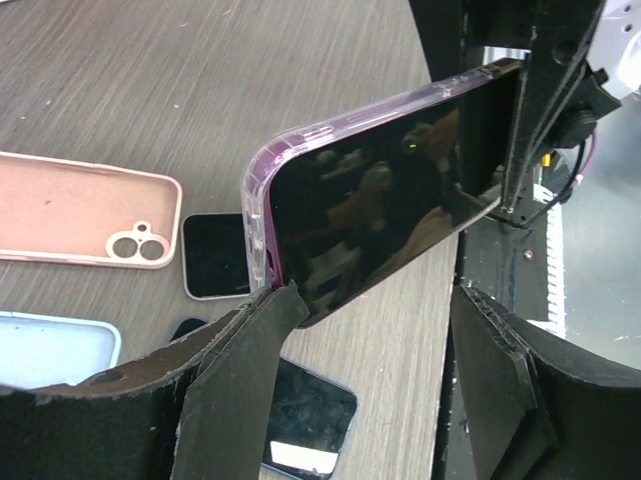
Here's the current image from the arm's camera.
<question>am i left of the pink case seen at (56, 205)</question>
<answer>No</answer>
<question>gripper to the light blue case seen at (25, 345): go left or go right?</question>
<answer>left</answer>
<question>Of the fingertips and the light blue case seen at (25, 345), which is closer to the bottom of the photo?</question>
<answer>The light blue case seen at (25, 345)</answer>
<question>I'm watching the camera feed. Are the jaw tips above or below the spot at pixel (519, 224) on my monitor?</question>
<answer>Below</answer>
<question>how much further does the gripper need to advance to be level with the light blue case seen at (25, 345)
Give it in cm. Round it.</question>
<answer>4</answer>
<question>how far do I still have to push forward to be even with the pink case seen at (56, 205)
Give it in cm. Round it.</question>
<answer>14</answer>
